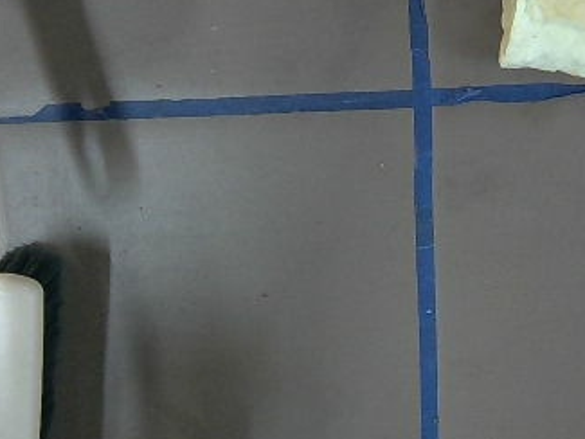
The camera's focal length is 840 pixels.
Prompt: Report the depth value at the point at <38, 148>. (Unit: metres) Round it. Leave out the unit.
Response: 0.48

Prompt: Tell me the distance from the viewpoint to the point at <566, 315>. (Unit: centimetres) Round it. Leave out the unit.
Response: 47

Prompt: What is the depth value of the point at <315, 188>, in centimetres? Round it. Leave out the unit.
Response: 47

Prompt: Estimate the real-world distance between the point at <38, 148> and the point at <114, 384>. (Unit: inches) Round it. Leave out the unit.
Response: 6

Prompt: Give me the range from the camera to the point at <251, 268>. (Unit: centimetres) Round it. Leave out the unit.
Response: 48

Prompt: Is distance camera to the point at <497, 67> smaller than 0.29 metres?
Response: No

